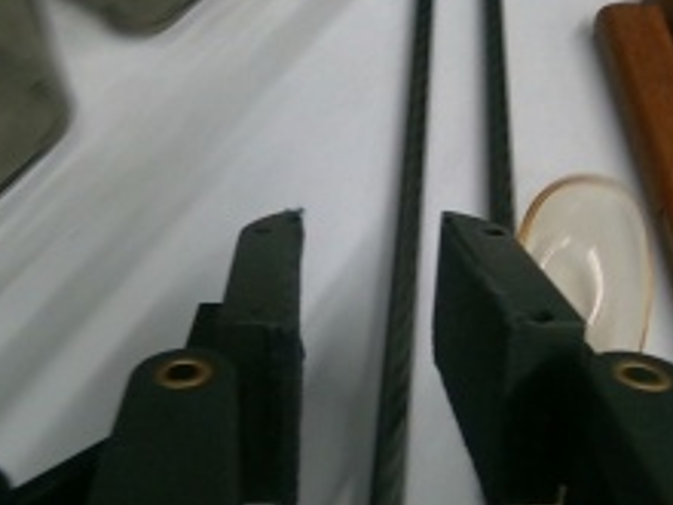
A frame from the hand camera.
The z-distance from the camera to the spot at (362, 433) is 4.8 in.
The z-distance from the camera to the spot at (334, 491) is 4.6 in.
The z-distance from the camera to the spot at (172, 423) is 2.4 in.
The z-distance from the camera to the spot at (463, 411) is 3.5 in.
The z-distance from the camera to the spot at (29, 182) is 5.3 in.
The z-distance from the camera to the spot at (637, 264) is 5.7 in.
